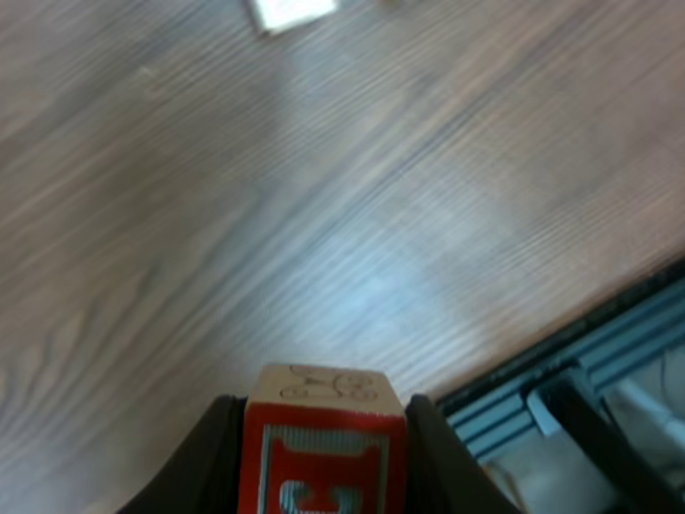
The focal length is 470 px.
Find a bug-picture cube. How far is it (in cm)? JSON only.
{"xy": [326, 423], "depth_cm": 8.1}
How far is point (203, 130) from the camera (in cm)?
23.4
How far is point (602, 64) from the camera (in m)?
0.255
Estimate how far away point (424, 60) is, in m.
0.238
